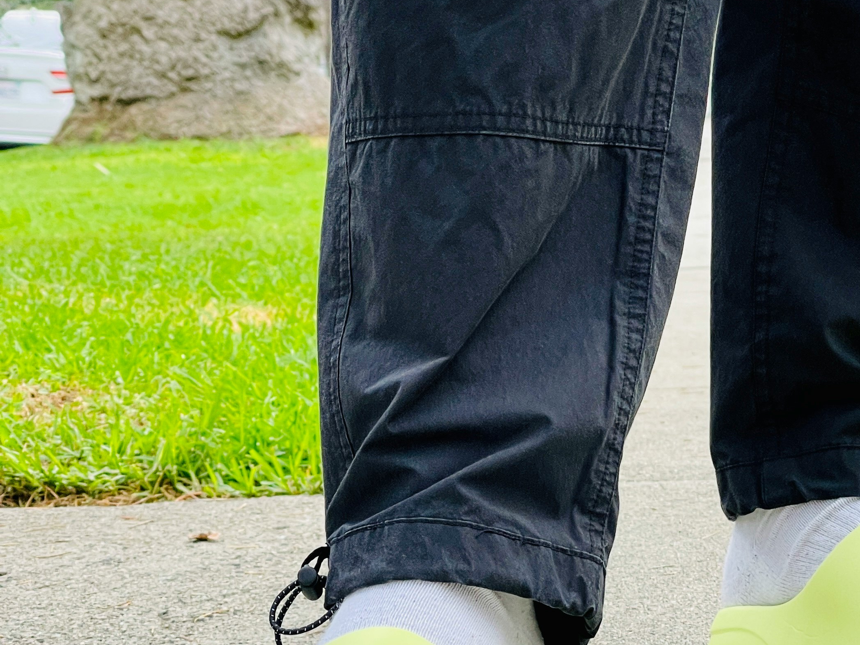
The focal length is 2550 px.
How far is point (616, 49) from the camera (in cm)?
104.5
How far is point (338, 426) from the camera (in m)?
1.064
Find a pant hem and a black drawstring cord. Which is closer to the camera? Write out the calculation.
Pant hem: pixel (477, 566), depth ≈ 103.0 cm
Black drawstring cord: pixel (292, 594), depth ≈ 114.7 cm
Depths: 103.0 < 114.7
Answer: pant hem
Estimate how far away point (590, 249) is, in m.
1.062
